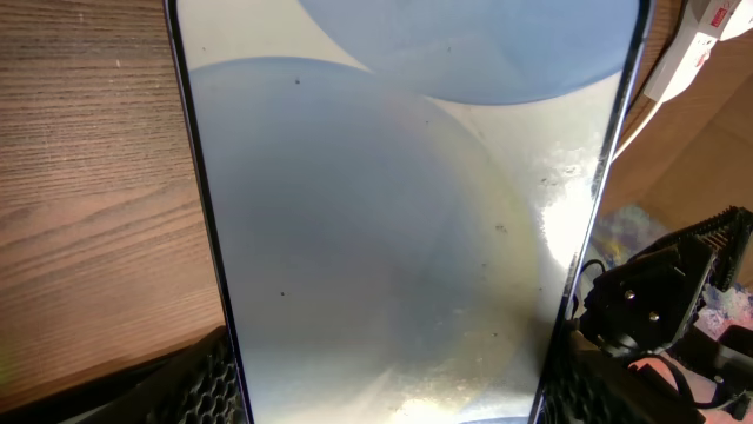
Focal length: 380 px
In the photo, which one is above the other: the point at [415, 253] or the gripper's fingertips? In the photo, the point at [415, 253] is above the gripper's fingertips.
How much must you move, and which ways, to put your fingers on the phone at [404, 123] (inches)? It needs 0.2 inches right, 2.2 inches up and 0.1 inches back.
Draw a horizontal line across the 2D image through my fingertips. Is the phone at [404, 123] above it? Yes.
